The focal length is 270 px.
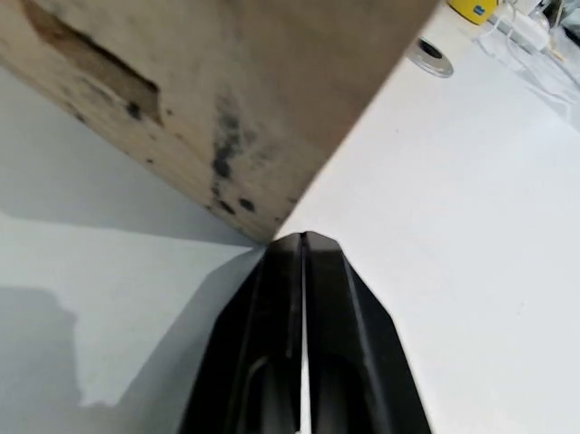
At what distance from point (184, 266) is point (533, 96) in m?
0.420

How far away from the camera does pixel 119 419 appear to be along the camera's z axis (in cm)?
6.1

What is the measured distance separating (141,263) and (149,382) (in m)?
0.033

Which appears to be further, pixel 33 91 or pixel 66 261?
pixel 33 91

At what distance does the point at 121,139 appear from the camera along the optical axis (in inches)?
3.65

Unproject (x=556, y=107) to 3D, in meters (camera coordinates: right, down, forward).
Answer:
(0.330, -0.136, 0.337)

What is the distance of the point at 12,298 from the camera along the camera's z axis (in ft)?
0.219

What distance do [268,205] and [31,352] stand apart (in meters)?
0.066

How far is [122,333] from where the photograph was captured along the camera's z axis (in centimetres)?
7.1

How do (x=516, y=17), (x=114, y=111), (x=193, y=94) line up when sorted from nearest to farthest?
1. (x=193, y=94)
2. (x=114, y=111)
3. (x=516, y=17)

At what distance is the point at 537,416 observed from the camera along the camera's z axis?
0.095 m

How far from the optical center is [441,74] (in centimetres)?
22.8

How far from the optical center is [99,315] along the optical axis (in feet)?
0.236

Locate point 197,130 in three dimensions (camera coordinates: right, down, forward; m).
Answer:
(-0.023, -0.021, 0.070)

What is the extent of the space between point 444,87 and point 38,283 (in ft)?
0.879

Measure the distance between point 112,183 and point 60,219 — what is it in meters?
0.018

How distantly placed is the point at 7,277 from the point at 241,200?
0.061 m

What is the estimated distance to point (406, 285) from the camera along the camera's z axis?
0.105m

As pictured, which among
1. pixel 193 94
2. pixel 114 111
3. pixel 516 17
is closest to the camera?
pixel 193 94

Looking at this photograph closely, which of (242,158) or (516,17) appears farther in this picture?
(516,17)

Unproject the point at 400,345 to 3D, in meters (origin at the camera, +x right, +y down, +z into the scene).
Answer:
(0.024, 0.028, 0.058)

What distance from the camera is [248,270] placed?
92 mm

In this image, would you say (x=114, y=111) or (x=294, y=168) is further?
(x=114, y=111)
